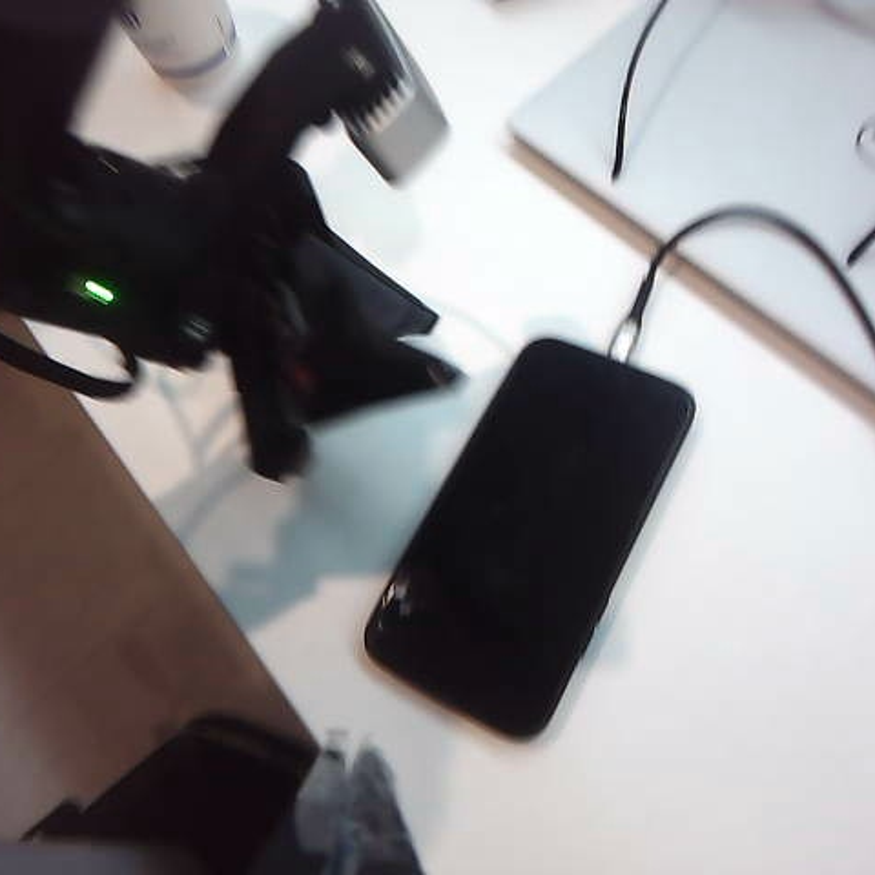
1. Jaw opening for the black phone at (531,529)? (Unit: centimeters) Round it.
8 centimeters, roughly.
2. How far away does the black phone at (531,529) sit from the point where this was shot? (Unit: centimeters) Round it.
Around 34 centimeters.
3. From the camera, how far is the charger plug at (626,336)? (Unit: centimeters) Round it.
Estimated at 37 centimeters.
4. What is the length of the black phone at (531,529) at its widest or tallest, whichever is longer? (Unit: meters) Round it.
I'd guess 0.16 meters.
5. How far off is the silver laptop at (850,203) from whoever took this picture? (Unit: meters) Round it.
Its depth is about 0.37 meters.
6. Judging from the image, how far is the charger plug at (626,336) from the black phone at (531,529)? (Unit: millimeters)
~102 millimeters
